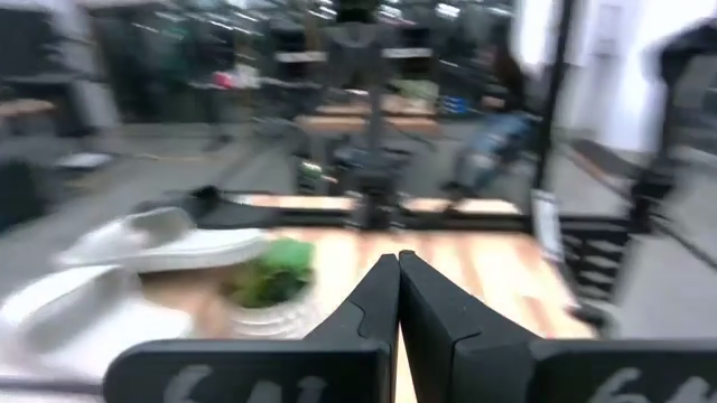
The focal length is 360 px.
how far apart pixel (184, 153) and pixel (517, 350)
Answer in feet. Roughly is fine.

about 16 ft

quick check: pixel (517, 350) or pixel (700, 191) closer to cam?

pixel (517, 350)

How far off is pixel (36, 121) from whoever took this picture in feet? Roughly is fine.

about 10 ft

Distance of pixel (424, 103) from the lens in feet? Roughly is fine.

about 8 ft

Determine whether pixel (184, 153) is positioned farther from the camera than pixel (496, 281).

yes

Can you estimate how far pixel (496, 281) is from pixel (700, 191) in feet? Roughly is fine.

about 12 ft

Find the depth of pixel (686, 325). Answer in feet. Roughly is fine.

about 6 ft

